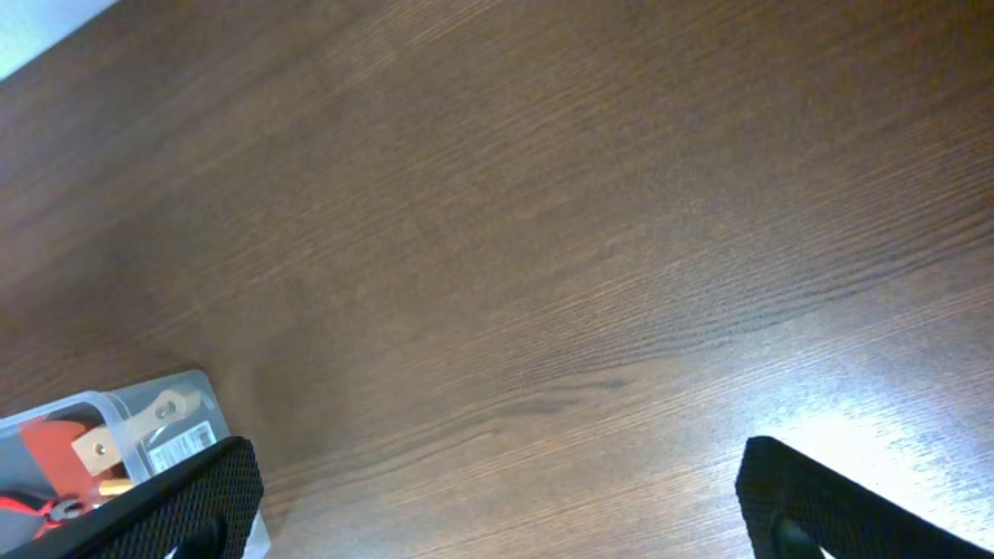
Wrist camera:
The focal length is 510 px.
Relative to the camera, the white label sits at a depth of 13.1 inches.
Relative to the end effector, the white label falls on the left.
